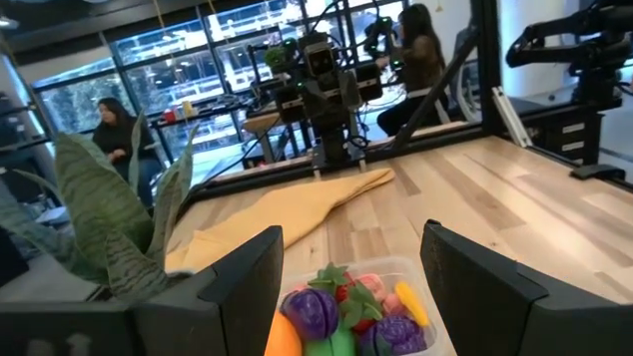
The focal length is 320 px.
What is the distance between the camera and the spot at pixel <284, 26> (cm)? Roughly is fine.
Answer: Roughly 400 cm from the viewpoint.
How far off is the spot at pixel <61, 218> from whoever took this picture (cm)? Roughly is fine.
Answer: 331 cm from the camera.
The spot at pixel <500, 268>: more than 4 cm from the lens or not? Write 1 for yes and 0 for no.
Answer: 1
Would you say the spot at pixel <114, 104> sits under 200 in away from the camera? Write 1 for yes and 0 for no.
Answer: 1
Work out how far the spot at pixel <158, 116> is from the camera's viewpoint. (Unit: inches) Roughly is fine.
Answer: Its depth is about 162 in.
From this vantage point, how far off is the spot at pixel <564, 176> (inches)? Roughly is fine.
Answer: 19 in.
